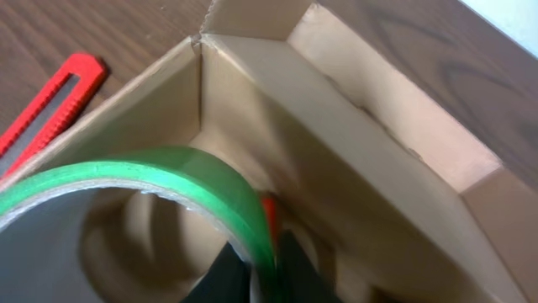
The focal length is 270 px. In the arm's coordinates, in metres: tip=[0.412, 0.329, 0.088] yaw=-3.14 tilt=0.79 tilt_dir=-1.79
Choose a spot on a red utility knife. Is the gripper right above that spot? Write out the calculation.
Red utility knife: at (51, 112)
Spot straight below the gripper: (265, 250)
Offset right in the image ≈ -0.127 m
Offset up in the image ≈ 0.083 m
Image right, in the arm's axes = (cos(yaw), sin(yaw)) = (cos(-3.14), sin(-3.14)) = (-1.000, -0.002)
Image up, in the arm's axes = (-sin(yaw), cos(yaw)) = (0.002, -1.000)
Move = offset right × image right + offset up × image up = -0.127 × (-1.000, -0.002) + 0.083 × (0.002, -1.000) = (0.127, -0.083) m
New position = tip + move = (0.412, 0.329) + (0.127, -0.083) = (0.539, 0.246) m
Length of the move = √(0.127² + (-0.083)²) = 0.152 m
Lined up (within 0.02 m)? 0.152 ≥ 0.02, so no
